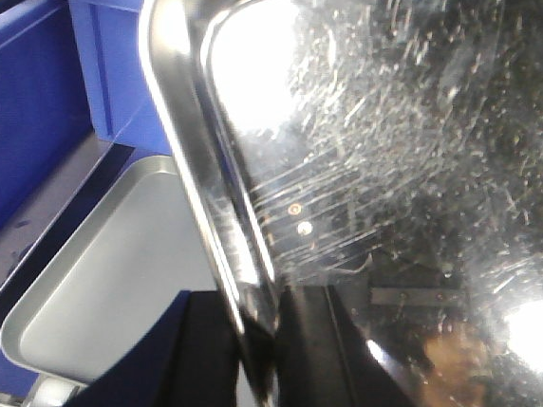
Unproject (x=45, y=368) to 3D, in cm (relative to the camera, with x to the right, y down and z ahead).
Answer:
(-16.4, 11.9, 34.0)

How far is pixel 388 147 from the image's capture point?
14.5cm

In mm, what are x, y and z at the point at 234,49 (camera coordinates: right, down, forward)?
(-11, -45, 136)

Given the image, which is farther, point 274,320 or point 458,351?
point 458,351

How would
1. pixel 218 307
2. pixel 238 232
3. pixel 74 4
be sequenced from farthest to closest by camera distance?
1. pixel 74 4
2. pixel 238 232
3. pixel 218 307

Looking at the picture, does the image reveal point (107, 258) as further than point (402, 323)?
Yes

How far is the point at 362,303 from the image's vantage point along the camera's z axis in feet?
0.484

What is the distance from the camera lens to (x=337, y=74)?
0.461ft

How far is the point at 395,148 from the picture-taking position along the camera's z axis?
145mm

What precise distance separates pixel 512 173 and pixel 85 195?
40.3cm

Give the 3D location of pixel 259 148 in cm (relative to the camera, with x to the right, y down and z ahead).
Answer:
(-0.4, -1.7, 13.9)

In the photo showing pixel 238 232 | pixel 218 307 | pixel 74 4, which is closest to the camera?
pixel 218 307

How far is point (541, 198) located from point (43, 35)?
419mm

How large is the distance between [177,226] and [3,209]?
15.8 cm

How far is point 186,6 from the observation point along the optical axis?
12.7cm

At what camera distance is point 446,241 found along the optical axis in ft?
0.485

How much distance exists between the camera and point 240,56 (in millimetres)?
136

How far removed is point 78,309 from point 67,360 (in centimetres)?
4.0

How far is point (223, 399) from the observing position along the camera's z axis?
0.077 m

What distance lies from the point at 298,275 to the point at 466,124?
69 millimetres

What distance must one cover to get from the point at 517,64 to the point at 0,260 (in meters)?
0.410

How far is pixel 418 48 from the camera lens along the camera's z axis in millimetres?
140
